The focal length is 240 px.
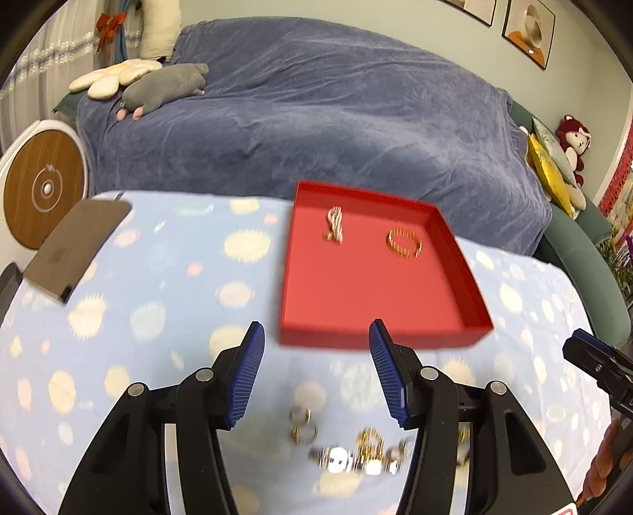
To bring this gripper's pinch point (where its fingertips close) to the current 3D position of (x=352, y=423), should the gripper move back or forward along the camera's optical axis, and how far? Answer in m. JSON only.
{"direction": "forward", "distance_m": 0.060}

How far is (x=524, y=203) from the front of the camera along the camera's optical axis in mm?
783

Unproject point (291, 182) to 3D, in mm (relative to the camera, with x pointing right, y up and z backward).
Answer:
(-86, 273, -761)

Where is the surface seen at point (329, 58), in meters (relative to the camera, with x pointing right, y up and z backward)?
(0.052, 0.942, -0.819)

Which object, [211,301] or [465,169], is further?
[465,169]

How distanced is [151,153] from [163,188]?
0.145 meters

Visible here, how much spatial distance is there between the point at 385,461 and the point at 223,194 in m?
0.861

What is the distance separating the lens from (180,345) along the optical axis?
0.685 feet

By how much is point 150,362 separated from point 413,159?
858 mm

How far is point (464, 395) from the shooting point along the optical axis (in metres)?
0.066

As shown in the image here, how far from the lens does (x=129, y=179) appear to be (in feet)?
2.325

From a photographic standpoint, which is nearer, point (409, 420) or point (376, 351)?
point (409, 420)

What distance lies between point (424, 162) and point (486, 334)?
689 mm

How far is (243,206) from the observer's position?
14.46 inches

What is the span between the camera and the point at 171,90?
27.20 inches

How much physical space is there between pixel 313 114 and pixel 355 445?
3.034 feet

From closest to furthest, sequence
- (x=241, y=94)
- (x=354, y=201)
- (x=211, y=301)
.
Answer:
(x=211, y=301) < (x=354, y=201) < (x=241, y=94)

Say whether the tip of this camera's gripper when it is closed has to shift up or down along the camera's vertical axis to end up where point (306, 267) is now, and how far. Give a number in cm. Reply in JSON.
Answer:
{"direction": "up", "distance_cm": 3.4}

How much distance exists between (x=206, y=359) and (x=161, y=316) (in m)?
0.074

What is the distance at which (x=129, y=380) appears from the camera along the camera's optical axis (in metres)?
0.168

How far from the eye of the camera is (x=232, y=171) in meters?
0.743

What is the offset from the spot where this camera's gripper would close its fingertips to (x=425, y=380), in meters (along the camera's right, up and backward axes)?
(0.037, -0.004, 0.059)

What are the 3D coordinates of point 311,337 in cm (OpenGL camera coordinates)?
(-0.5, -6.3, -21.2)

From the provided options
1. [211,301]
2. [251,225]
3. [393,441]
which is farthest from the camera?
[251,225]

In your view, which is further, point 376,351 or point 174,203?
point 174,203

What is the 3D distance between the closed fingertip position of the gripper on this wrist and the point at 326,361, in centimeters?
11.5

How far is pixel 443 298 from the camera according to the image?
30.9 centimetres
